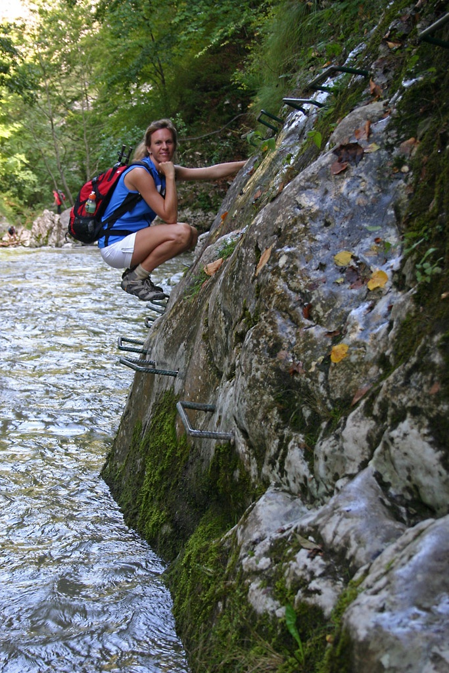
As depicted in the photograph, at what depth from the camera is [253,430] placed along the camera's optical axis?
2742 millimetres

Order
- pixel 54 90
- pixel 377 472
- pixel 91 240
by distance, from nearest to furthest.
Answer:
pixel 377 472, pixel 91 240, pixel 54 90

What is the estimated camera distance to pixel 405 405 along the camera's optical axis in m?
2.02

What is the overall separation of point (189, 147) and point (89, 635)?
19.3 metres

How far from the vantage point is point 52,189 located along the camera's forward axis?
3978 centimetres

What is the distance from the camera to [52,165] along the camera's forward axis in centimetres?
3806

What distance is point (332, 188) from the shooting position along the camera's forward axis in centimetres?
296

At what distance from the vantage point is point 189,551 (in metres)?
3.06

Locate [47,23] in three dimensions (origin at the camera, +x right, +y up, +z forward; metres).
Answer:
(-8.48, 14.96, 30.47)

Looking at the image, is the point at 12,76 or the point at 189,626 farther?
the point at 12,76

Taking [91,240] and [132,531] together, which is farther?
[91,240]

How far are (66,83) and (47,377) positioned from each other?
1180 inches

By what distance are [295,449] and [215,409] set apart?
0.83 meters

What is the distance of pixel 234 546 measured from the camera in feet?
8.34

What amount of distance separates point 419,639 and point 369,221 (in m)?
1.79

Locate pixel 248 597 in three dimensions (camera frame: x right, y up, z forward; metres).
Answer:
(0.09, -0.92, 2.24)

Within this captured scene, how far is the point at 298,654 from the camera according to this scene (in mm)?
1946

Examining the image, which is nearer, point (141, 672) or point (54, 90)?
point (141, 672)

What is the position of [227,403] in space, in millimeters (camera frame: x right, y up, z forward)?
(16, -320, 3055)

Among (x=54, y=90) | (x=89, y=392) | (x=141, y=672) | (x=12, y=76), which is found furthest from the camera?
(x=54, y=90)

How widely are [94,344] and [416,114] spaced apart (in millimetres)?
6652

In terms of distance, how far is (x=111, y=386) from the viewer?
7238 millimetres

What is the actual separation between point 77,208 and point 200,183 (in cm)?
1575
